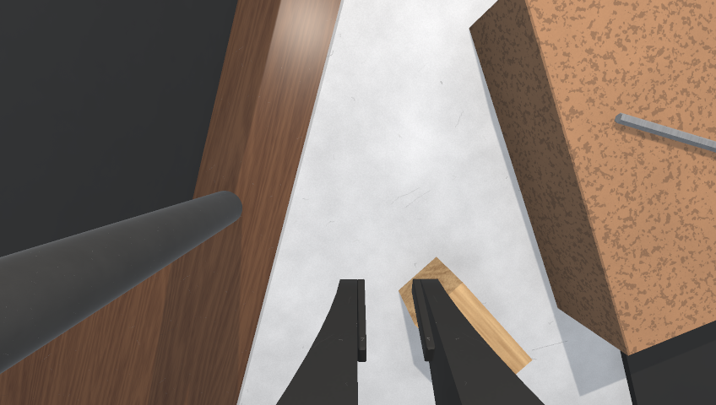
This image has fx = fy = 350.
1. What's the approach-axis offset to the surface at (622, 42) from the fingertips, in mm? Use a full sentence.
Counting only the direction the gripper points, the surface at (622, 42) is ahead of the jaw tips by 103mm.
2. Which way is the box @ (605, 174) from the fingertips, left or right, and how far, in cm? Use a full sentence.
The left-right offset of the box @ (605, 174) with respect to the end effector is 11.9cm right.
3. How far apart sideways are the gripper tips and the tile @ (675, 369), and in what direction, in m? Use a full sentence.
Seen from the wrist camera, the tile @ (675, 369) is offset from the fingertips by 0.233m right.
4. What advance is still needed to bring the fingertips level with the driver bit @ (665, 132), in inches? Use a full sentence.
To be level with the driver bit @ (665, 132), the gripper must still advance 3.2in.
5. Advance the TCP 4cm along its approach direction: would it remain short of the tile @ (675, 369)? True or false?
true
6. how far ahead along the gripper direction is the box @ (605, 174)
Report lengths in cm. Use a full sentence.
Moving straight along its axis, the tool tip reaches the level of the box @ (605, 174) after 7.7cm.
